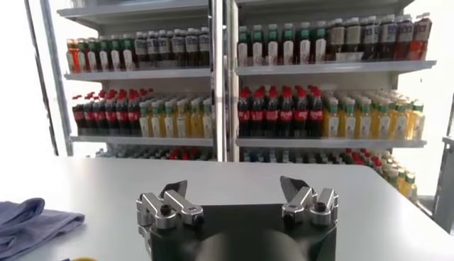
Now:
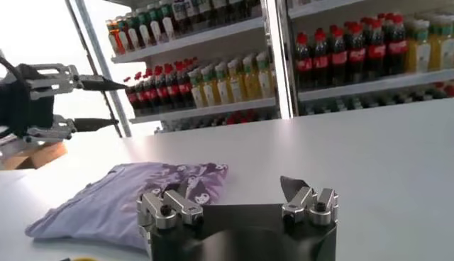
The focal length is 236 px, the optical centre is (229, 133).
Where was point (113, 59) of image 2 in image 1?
[66, 75]
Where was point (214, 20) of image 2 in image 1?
[171, 62]
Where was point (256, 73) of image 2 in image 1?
[201, 115]
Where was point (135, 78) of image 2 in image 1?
[86, 97]
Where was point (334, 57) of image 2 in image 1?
[268, 114]
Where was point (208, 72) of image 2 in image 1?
[158, 106]
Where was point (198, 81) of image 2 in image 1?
[148, 112]
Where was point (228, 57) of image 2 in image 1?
[180, 95]
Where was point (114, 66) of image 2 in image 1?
[67, 82]
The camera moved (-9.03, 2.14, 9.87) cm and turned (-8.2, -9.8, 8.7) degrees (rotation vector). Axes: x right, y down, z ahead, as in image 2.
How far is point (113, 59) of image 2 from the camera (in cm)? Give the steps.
Same point in image 1: (66, 75)
Lens distortion: small
Corrected for the turn = (66, 75) rotated by (8.2, 9.8, -8.7) degrees = (106, 67)
Shift in y = 67 − 59 = 8 px, too small to triangulate
Depth ≈ 133.9 cm
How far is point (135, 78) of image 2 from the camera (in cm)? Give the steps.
Same point in image 1: (86, 97)
Lens distortion: small
Corrected for the turn = (86, 97) rotated by (8.2, 9.8, -8.7) degrees = (128, 84)
Shift in x = 128 − 135 = -7 px, too small to triangulate
Depth ≈ 136.3 cm
